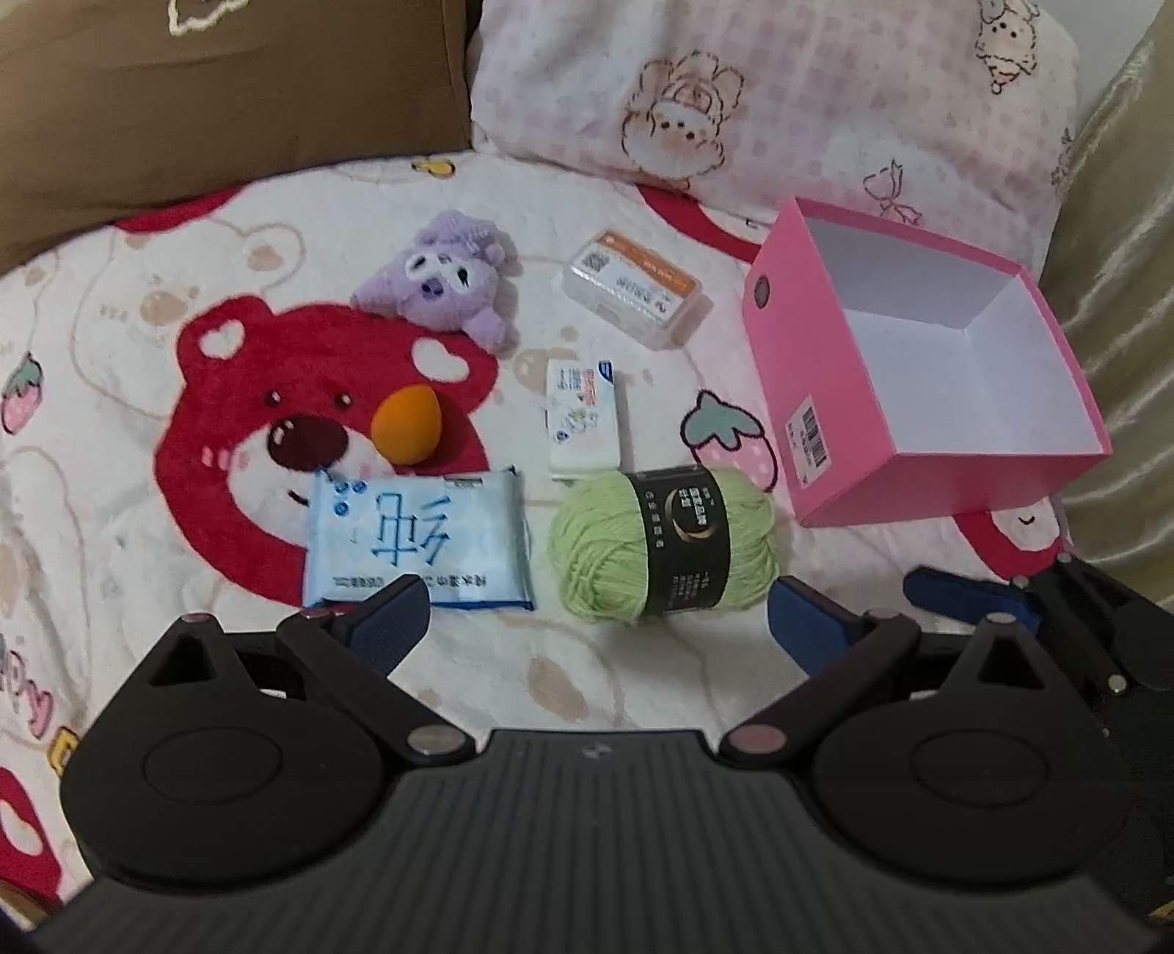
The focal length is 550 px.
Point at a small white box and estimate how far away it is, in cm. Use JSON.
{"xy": [580, 392], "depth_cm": 34.0}
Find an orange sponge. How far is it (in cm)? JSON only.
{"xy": [405, 425], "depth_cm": 29.5}
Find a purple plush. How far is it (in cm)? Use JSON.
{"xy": [442, 282], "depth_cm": 33.7}
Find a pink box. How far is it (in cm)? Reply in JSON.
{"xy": [923, 382], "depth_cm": 42.5}
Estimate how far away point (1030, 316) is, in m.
0.381
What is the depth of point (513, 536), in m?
0.296
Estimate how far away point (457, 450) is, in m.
0.325
